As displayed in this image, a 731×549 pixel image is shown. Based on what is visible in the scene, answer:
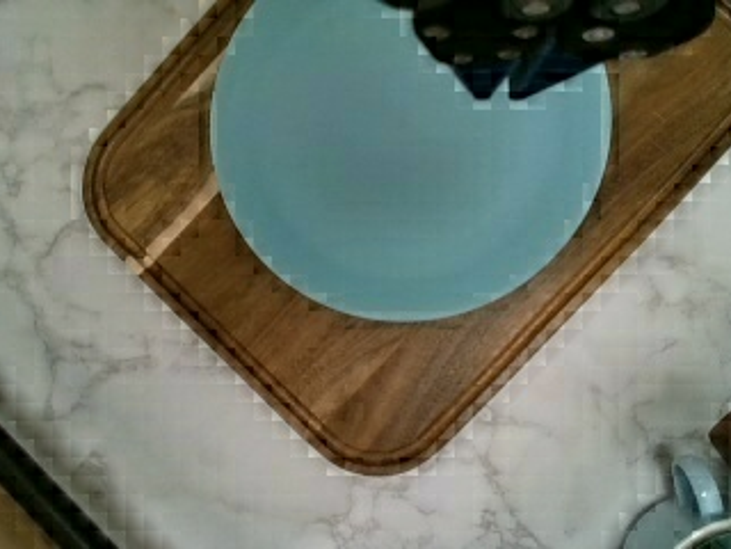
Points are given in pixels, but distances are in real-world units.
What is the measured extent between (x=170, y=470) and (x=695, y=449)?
1.139ft

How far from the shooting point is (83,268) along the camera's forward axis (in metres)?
0.502

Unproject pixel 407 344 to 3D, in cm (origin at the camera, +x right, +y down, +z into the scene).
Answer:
(2.8, 4.6, 46.4)

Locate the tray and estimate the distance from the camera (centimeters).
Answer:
[362, 401], 46.7 centimeters

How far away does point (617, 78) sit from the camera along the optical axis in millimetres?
455

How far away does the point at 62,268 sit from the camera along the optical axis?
1.652 feet

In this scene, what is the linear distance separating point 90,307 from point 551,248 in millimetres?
318

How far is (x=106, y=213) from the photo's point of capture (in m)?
0.496

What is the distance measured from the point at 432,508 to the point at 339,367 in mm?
111

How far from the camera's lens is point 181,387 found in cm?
48.8

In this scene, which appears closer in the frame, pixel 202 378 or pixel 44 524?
pixel 44 524

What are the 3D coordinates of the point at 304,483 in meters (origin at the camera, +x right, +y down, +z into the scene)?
(-0.041, 0.140, 0.475)

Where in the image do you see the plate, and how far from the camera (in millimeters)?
(407, 195), 462 millimeters

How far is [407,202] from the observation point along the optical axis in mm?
461

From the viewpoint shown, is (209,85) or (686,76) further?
(209,85)

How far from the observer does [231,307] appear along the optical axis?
480 millimetres

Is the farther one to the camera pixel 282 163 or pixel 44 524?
pixel 282 163

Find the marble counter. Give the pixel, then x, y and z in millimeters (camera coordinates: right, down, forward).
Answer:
[17, 195], at (-252, -57, 511)

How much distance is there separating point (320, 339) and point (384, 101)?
164 millimetres

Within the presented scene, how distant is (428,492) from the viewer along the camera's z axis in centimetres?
46.6
